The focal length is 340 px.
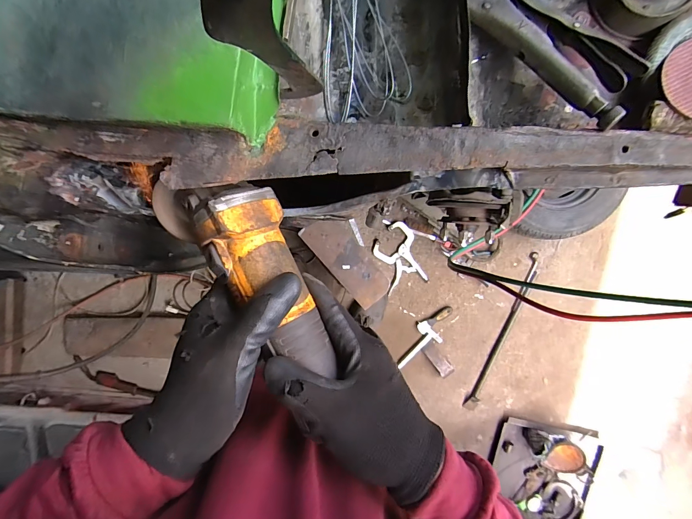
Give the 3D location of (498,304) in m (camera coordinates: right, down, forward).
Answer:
(0.617, 0.183, 1.364)

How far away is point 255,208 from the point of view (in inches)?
10.64

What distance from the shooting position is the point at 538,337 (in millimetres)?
1413

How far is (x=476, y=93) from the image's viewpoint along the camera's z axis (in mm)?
309

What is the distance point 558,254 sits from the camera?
1.338 metres

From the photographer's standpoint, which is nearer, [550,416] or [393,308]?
[393,308]

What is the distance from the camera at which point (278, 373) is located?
25.1cm

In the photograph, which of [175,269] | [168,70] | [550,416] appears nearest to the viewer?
[168,70]

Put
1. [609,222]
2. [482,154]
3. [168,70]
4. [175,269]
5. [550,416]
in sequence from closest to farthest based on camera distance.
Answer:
1. [168,70]
2. [482,154]
3. [175,269]
4. [609,222]
5. [550,416]

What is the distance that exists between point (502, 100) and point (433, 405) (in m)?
1.382

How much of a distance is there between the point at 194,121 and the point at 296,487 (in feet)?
0.907

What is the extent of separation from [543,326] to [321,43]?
1447 mm

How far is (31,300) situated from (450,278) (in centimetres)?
160.5

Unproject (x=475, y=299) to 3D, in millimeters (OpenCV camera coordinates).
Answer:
(521, 160, 1358)

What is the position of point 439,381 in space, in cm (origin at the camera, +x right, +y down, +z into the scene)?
(39.2, 50.7, 140.5)

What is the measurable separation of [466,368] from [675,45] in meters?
1.329

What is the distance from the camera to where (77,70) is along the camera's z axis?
215mm

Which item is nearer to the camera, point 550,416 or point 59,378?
point 59,378

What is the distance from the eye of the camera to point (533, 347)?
4.648 feet

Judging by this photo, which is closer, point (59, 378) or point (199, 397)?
point (199, 397)

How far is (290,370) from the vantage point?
0.252 meters

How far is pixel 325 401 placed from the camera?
0.801ft

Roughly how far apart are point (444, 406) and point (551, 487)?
66.2 centimetres
